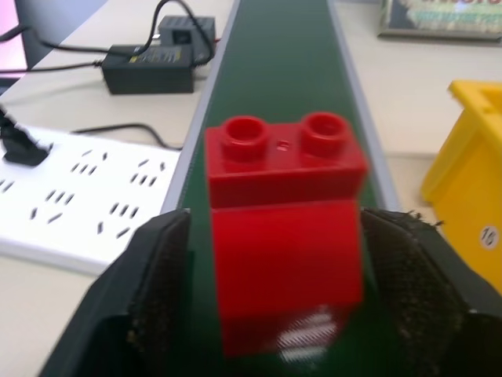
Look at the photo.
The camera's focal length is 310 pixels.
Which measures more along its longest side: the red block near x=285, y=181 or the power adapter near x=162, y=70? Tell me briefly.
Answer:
The power adapter, in real size.
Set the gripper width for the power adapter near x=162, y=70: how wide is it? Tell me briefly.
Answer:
Looks like 4.5 cm.
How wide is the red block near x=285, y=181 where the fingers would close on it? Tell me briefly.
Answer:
About 3.8 cm.
